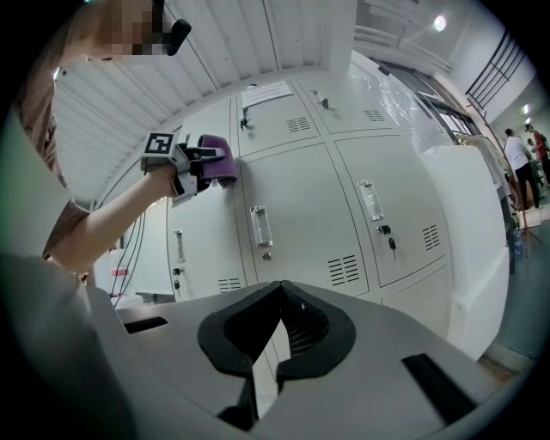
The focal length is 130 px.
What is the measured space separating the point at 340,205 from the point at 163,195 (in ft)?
1.32

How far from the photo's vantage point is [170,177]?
21.5cm

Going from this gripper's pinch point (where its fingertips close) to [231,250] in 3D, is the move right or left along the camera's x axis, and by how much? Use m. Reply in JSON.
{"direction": "left", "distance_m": 0.118}

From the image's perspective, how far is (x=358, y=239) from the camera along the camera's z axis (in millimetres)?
278

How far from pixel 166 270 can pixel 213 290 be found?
175.1cm

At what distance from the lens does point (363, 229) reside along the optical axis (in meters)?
0.28

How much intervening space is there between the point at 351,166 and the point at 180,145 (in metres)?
0.42

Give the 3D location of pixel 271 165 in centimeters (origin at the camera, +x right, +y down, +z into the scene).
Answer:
(-2.0, -15.0, 35.1)

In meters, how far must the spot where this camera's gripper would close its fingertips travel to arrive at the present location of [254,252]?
0.22

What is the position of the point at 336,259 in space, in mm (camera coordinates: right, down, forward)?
(133, 94, 279)

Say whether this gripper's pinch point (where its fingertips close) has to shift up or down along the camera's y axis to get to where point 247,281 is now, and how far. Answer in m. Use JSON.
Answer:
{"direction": "down", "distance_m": 0.106}

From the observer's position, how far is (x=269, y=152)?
1.186 feet

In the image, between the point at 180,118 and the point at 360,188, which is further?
the point at 180,118

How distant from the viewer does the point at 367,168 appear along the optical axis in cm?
30.4

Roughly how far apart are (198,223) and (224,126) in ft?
1.24

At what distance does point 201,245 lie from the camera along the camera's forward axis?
1.126ft

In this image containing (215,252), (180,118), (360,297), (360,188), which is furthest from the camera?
(180,118)

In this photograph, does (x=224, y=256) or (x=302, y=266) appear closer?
(x=302, y=266)

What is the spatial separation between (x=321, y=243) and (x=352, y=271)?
101 millimetres

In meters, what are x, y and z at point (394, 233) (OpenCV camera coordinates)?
(0.288, 0.038, 0.262)

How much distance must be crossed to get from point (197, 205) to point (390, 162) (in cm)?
60.5

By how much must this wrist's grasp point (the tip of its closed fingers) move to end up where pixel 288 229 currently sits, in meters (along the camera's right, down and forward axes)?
(0.029, -0.027, 0.205)

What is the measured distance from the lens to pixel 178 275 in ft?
1.11

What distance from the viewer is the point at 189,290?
1.064ft

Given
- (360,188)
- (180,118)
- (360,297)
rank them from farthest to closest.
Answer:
(180,118)
(360,188)
(360,297)

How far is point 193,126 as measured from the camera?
471mm

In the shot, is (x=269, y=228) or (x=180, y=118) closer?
(x=269, y=228)
